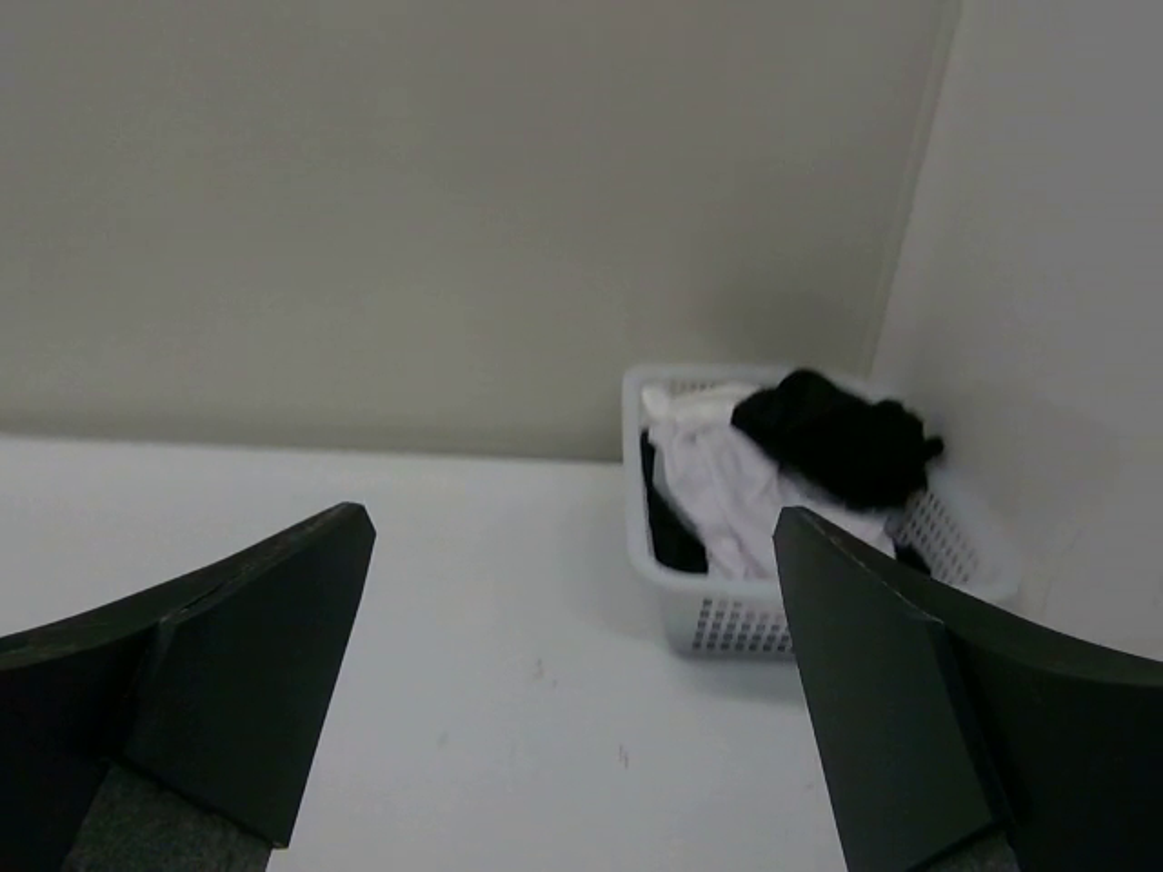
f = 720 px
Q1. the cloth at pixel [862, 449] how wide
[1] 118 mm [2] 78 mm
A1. [2] 78 mm

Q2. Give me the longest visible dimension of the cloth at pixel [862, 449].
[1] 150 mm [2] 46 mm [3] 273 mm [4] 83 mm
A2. [1] 150 mm

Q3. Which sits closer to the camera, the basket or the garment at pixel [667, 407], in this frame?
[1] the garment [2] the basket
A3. [2] the basket

